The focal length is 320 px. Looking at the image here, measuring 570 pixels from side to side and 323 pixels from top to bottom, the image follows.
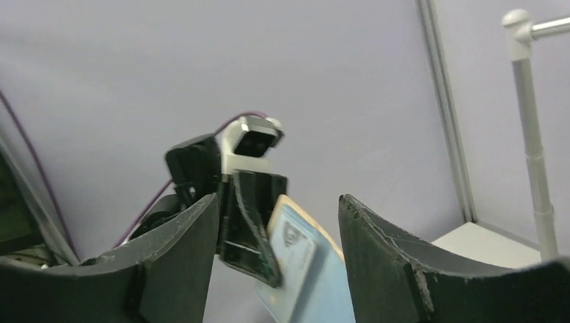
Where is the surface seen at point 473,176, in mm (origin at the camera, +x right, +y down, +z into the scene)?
(538, 43, 908)

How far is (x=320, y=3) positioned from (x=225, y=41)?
0.798ft

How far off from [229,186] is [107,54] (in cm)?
50.0

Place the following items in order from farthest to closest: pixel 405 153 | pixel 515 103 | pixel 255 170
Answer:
pixel 405 153, pixel 515 103, pixel 255 170

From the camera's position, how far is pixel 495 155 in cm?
80.9

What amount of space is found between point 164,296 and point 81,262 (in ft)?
2.57

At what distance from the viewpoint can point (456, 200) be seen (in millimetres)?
969

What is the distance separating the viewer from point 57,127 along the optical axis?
652 mm

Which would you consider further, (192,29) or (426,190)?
(426,190)

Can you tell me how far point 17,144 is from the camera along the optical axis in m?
0.63

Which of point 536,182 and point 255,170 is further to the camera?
point 536,182

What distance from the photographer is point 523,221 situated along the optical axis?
31.76 inches

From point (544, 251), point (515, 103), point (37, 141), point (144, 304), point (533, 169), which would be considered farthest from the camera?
point (515, 103)

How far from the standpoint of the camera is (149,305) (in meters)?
0.07

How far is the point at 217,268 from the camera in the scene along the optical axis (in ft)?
2.63

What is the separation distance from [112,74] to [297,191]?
0.50 m

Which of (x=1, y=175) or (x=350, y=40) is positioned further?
(x=350, y=40)

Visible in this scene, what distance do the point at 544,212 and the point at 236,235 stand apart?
0.49 meters

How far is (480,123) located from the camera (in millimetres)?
814

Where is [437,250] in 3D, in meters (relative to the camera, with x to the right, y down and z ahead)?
(0.040, 0.023, 0.084)

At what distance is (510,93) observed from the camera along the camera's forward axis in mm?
709

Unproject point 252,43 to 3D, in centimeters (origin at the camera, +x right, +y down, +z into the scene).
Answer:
(-7.3, -26.7, 72.4)
